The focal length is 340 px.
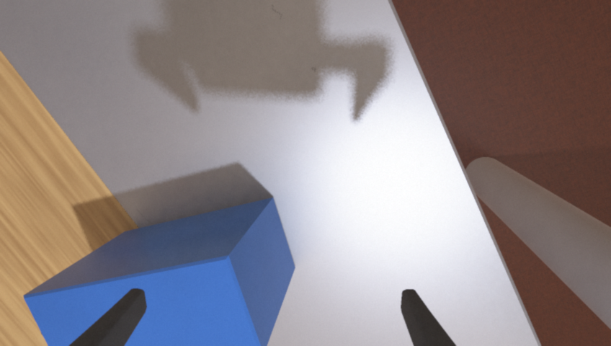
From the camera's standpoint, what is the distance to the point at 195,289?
6.04 inches

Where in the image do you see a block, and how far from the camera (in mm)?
[181,281], 154 mm

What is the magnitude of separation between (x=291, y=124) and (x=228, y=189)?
0.061m

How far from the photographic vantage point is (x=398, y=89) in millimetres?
194

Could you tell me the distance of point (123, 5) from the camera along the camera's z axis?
0.207 meters

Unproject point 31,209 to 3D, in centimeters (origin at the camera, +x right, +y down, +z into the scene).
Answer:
(-20.5, 2.7, 25.6)

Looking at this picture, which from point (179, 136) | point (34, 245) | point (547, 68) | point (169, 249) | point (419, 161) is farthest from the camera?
point (547, 68)

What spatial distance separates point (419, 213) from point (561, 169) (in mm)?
798

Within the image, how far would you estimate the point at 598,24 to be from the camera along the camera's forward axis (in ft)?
2.366

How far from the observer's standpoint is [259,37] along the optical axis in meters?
0.199

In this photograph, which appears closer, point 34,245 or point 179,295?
point 179,295

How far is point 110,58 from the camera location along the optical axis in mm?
216

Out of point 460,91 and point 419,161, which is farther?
point 460,91

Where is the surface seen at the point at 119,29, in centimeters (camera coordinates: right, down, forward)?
(-11.4, -8.8, 21.1)

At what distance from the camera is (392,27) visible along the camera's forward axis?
186 millimetres

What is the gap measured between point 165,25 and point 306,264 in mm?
174

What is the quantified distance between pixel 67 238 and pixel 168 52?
162 millimetres

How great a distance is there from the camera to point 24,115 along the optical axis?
0.776ft
